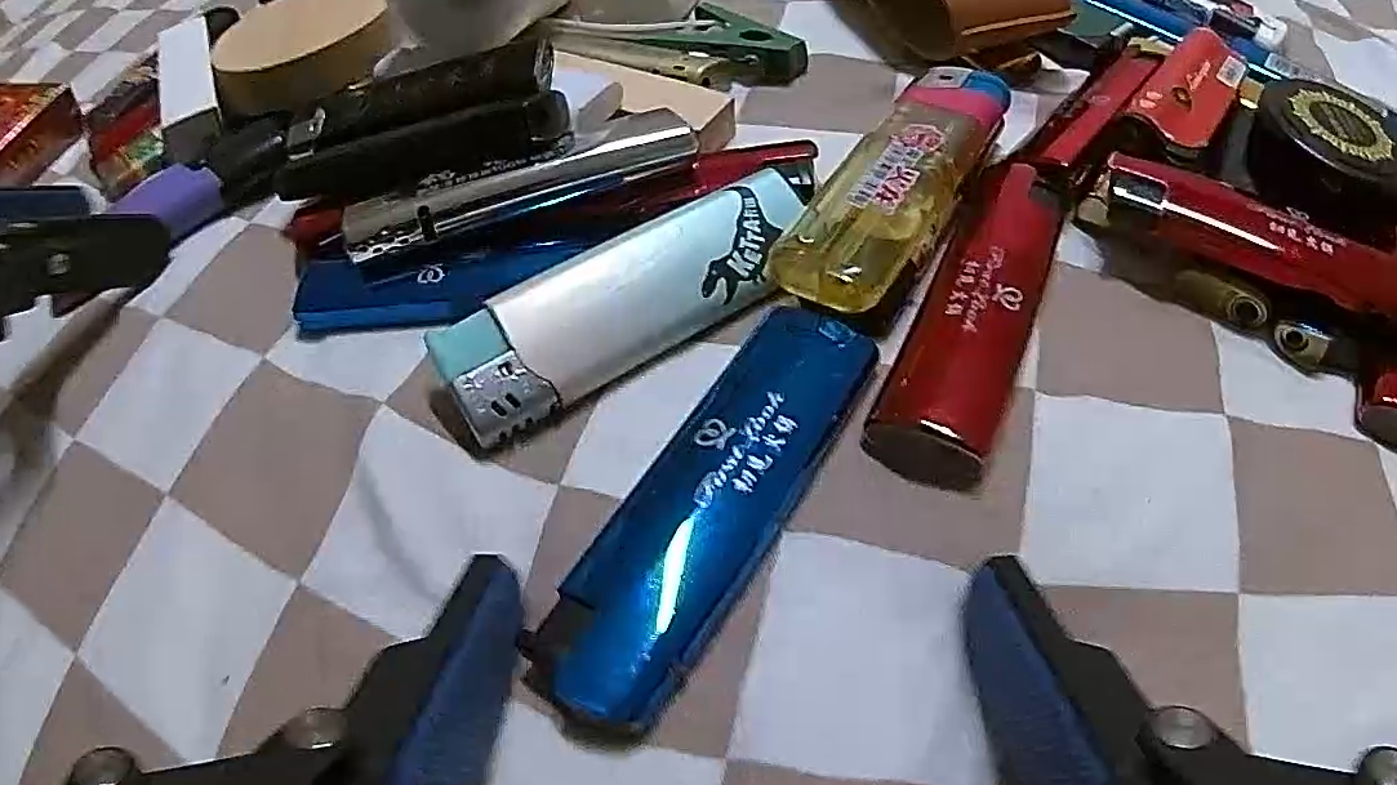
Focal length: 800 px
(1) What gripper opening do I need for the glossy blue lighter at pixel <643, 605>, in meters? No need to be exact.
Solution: 0.02
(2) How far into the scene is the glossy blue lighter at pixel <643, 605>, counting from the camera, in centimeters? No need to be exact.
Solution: 11
